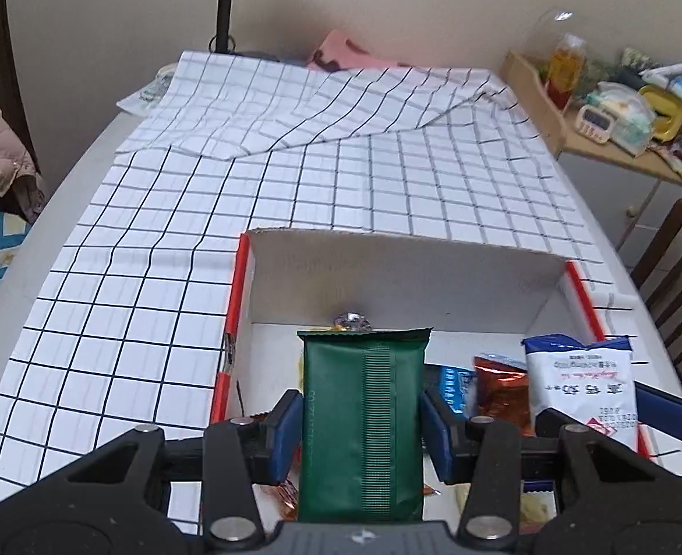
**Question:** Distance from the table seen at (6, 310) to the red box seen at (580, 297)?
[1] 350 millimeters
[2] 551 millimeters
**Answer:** 2

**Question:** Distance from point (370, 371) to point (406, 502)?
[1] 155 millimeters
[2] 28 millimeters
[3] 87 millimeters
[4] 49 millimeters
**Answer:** 4

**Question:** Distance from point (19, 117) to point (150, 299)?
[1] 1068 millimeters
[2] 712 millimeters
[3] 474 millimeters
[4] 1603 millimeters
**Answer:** 1

